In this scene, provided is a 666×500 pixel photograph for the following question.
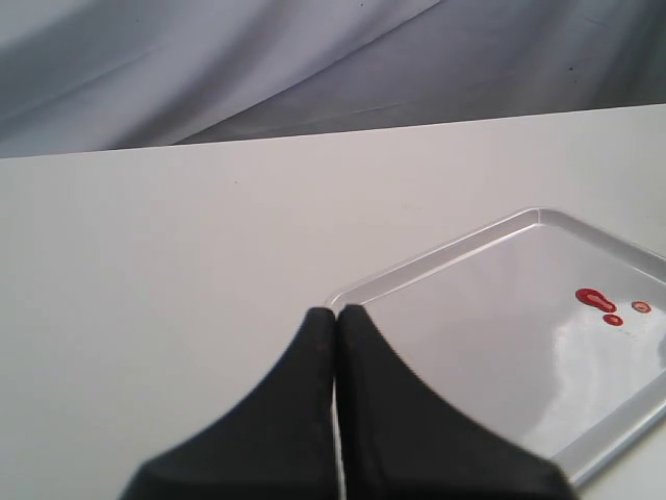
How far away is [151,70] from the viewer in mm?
1103

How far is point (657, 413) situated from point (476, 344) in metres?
0.110

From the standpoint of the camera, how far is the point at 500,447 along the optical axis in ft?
0.225

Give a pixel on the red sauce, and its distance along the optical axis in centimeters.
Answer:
[597, 302], 39.0 centimeters

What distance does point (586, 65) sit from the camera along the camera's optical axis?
51.60 inches

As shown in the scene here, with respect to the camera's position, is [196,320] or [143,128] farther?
[143,128]

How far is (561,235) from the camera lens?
466mm

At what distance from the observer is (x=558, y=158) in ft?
1.973

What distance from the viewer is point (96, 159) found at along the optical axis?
0.670 meters

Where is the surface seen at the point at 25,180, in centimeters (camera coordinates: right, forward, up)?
(-37.1, 62.8, 5.6)

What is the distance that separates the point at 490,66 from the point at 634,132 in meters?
0.677

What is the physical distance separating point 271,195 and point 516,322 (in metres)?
0.293

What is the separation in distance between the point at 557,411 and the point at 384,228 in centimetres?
22.7

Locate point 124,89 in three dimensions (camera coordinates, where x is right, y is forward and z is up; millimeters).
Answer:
(-446, 1114, 297)

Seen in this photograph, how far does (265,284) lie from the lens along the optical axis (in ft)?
1.409

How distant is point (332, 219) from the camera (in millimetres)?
512

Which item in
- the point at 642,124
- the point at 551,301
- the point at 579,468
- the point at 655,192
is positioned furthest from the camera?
the point at 642,124

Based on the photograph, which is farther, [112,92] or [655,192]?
[112,92]

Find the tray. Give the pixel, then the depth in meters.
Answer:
(501, 384), 0.331 meters
